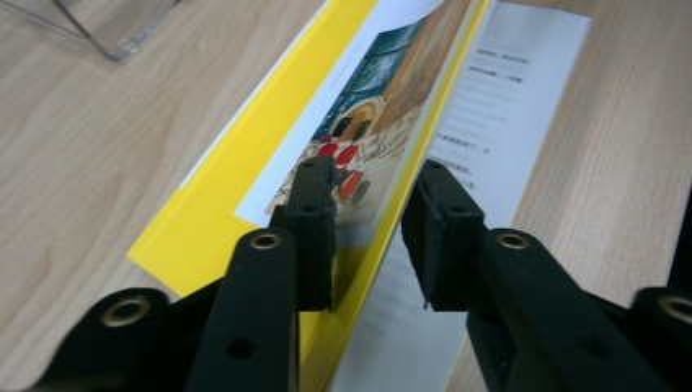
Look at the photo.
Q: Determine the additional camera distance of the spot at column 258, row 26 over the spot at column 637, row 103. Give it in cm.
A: about 6.9 cm
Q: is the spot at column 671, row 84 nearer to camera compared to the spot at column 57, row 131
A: yes
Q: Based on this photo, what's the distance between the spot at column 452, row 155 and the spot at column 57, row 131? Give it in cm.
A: about 24.2 cm
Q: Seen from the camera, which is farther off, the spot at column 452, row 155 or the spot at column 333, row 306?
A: the spot at column 452, row 155
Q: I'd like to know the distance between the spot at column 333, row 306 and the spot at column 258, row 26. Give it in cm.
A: about 21.6 cm
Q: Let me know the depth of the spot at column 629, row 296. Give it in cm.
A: about 13.6 cm
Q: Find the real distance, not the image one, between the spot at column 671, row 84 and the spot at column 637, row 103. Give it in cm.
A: about 2.1 cm
